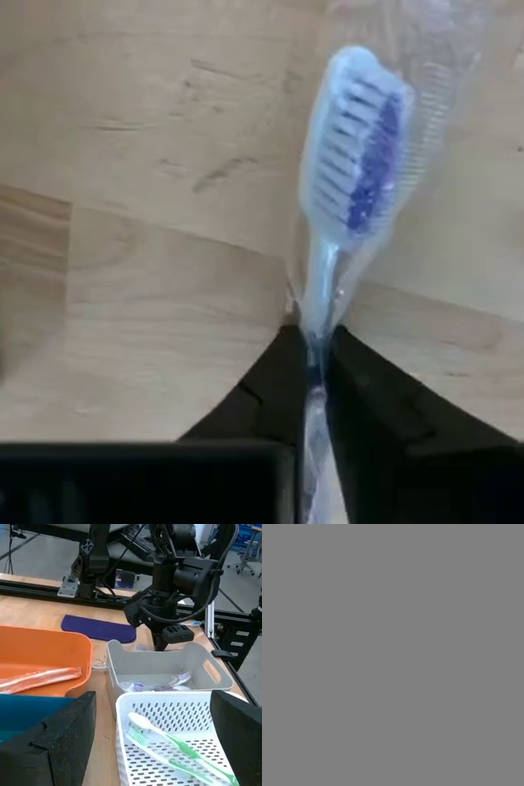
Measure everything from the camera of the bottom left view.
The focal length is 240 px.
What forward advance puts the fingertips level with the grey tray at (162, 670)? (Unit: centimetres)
Depth-wise, along the approach, the grey tray at (162, 670) lies in front of the fingers by 35.0 centimetres.
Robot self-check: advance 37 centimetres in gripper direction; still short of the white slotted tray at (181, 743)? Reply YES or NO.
NO
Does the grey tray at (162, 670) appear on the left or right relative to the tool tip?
Compared with the jaws, the grey tray at (162, 670) is off to the right.
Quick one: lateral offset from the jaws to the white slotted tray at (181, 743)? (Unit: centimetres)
Centering the tool tip on the white slotted tray at (181, 743) calls for a sideways translation of 5.5 centimetres right.
